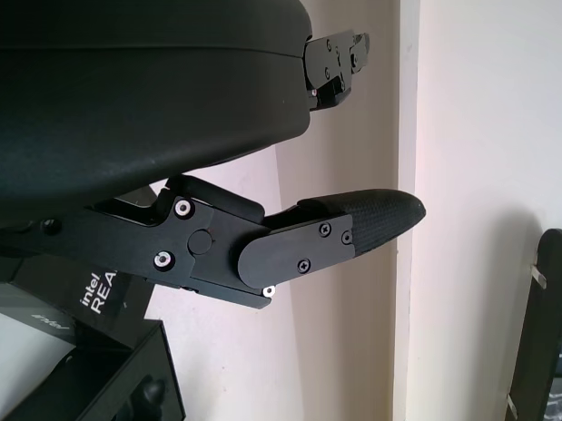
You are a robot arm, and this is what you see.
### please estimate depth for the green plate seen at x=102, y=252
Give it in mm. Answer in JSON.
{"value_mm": null}

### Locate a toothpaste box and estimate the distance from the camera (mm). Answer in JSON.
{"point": null, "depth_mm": null}

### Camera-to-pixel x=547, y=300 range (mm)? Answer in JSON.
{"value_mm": 546}

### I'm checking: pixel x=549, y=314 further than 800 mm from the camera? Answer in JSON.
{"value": false}

